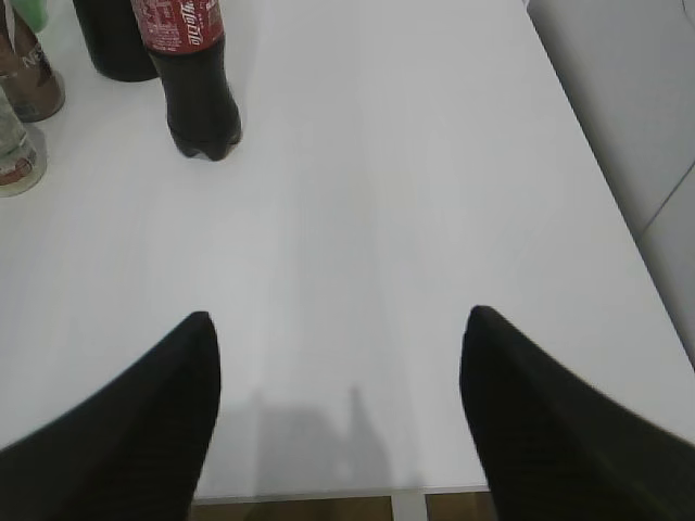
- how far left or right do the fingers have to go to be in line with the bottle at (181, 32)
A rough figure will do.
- 4 inches left
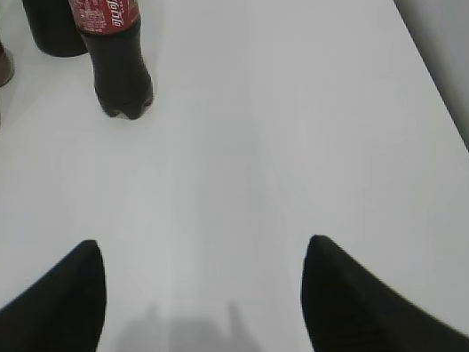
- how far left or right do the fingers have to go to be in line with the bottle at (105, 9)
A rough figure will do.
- 3 inches left
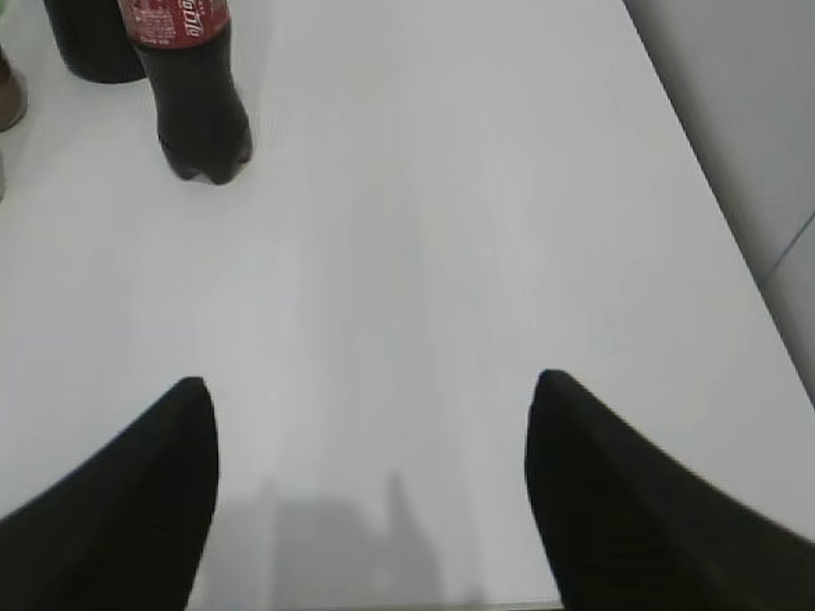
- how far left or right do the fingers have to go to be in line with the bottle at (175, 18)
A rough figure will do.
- 4 inches left
